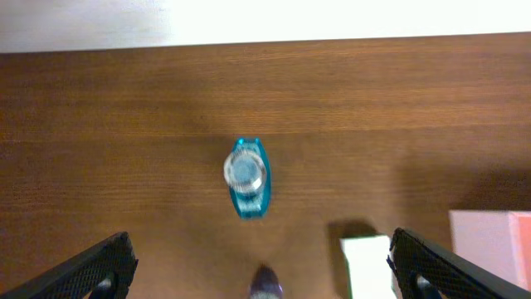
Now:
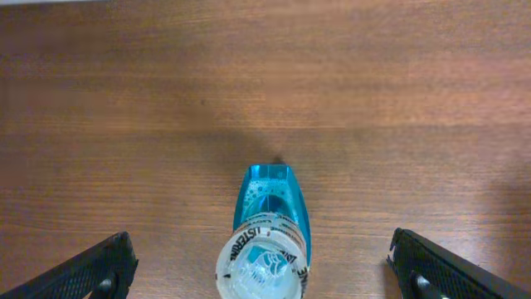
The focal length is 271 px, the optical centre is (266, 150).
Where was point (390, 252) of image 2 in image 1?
[332, 216]
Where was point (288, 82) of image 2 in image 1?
[260, 103]
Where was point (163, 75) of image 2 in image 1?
[172, 99]
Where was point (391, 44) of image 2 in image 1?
[327, 79]
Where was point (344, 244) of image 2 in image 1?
[301, 212]
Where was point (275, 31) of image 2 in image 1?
[251, 70]
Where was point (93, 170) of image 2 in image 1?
[118, 166]
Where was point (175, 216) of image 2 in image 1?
[180, 197]
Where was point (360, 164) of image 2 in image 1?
[310, 156]
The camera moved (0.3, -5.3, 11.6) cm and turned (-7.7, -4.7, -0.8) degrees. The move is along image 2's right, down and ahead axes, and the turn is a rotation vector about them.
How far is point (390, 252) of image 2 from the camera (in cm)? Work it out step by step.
Match in image 1: (332, 216)
Lens distortion: small
Without the rotation = (332, 216) rotated by (7.7, 4.7, 0.8) degrees = (354, 181)
Parallax in y = 181 - 252 = -71 px
Pixels from centre = 181 - 150 = 31 px
Depth = (focal length * move down - pixels from centre * move ahead) / parallax = (271 * (-5.3) - 31 * 11.6) / (-71) = (-1436.3 - 359.6) / (-71) = -1795.9 / (-71) = 25.3 cm
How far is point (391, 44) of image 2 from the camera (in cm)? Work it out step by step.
Match in image 1: (327, 79)
Lens distortion: small
Without the rotation = (327, 79) rotated by (7.7, 4.7, 0.8) degrees = (356, 37)
Parallax in x = 356 - 391 = -35 px
Pixels from centre = 356 - 266 = 90 px
Depth = (focal length * move right - pixels from centre * move ahead) / parallax = (271 * 0.3 - 90 * 11.6) / (-35) = (81.3 - 1044) / (-35) = -962.7 / (-35) = 27.5 cm
